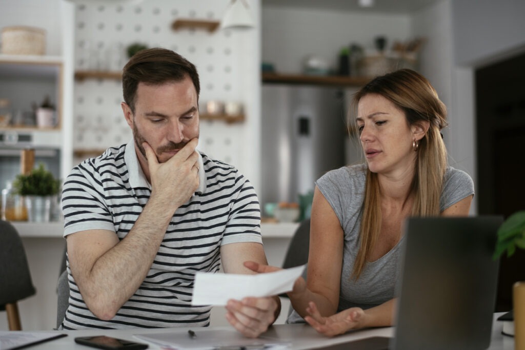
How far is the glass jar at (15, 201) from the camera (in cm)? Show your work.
Opposite edges: (9, 182), (9, 221)
Actual size ≈ 18.4 cm
Size in the image = 221 − 182 = 39 px
Focal length ≈ 590 px
Distance = focal length × actual size ÷ size in the image = 590 × 18.4 ÷ 39 = 278.4 cm
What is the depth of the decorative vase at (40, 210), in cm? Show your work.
Opposite edges: (25, 199), (53, 199)
Actual size ≈ 13.1 cm
Size in the image = 53 − 25 = 28 px
Distance = focal length × actual size ÷ size in the image = 590 × 13.1 ÷ 28 = 276.0 cm
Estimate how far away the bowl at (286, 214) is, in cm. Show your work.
Opposite edges: (274, 213), (299, 214)
Actual size ≈ 13.2 cm
Size in the image = √((299 − 274)² + (214 − 213)²) = 25 px
Distance = focal length × actual size ÷ size in the image = 590 × 13.2 ÷ 25 = 311.5 cm
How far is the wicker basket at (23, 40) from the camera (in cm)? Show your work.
Opposite edges: (0, 40), (46, 41)
Actual size ≈ 35.8 cm
Size in the image = √((46 − 0)² + (41 − 40)²) = 46 px
Distance = focal length × actual size ÷ size in the image = 590 × 35.8 ÷ 46 = 459.2 cm
